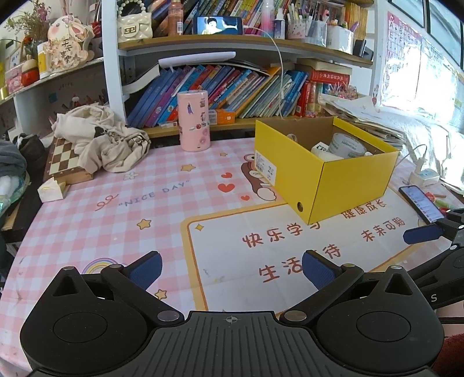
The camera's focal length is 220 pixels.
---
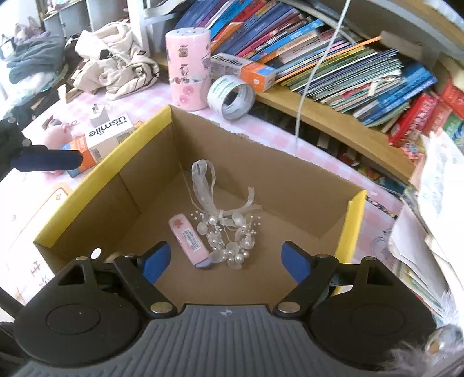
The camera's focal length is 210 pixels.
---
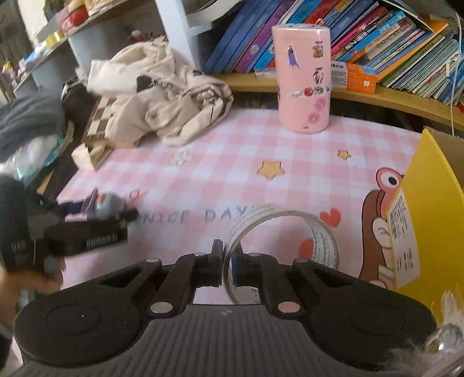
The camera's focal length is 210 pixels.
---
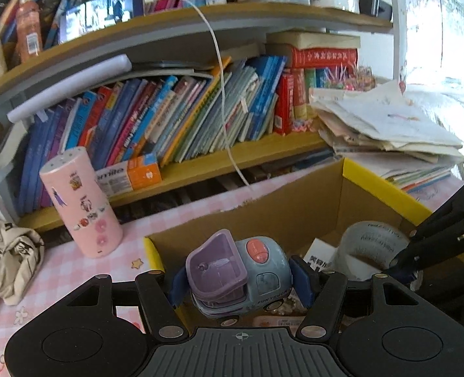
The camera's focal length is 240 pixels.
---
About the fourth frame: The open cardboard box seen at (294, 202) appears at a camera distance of 267 mm.
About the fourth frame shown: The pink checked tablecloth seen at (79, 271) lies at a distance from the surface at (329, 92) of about 619 mm.
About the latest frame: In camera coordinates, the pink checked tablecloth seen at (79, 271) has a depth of 327 mm.
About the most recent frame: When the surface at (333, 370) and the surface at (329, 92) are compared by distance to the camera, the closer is the surface at (333, 370).
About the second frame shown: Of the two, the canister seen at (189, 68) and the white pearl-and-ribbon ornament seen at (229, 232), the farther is the canister.
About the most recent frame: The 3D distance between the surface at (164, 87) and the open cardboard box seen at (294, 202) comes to 312 mm.
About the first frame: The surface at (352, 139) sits 433 mm from the camera.
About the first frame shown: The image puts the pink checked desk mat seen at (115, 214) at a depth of 369 mm.
